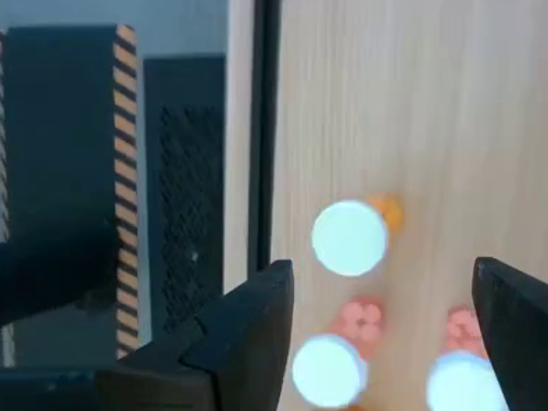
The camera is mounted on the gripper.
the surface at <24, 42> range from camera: 141.4 centimeters
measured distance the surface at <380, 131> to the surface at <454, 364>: 10.8 centimeters
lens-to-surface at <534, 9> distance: 17.4 centimeters
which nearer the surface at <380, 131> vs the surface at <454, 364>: The surface at <454, 364>
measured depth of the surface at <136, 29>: 126.1 centimeters
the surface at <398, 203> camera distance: 20.7 centimeters
